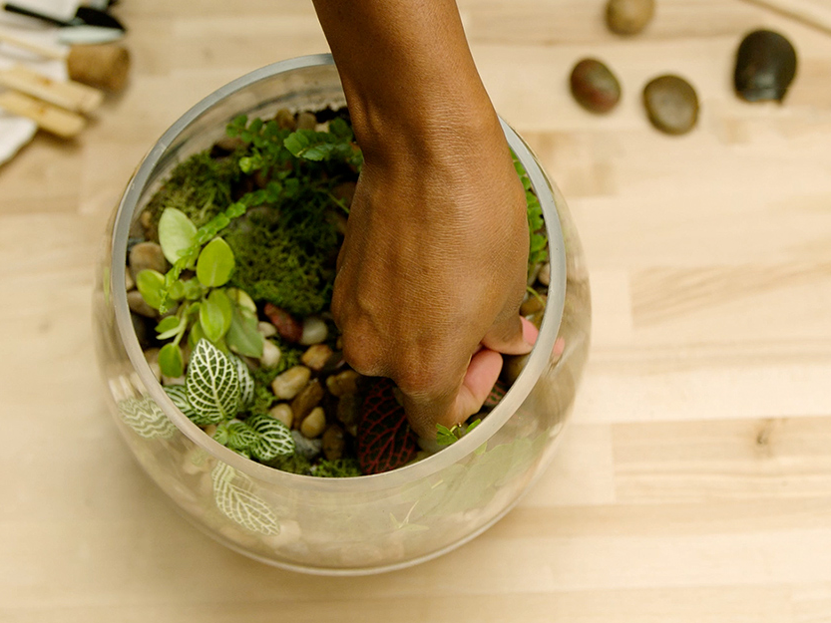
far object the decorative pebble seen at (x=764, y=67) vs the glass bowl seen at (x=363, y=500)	The decorative pebble.
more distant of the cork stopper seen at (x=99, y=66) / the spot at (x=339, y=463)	The cork stopper seen at (x=99, y=66).
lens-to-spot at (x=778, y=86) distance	29 inches.
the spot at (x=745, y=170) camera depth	29 inches.
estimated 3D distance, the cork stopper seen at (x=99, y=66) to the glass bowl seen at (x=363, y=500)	12 inches.
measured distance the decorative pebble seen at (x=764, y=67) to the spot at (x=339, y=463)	13 inches.
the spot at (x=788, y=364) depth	28 inches.
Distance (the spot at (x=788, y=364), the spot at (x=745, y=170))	5 inches.
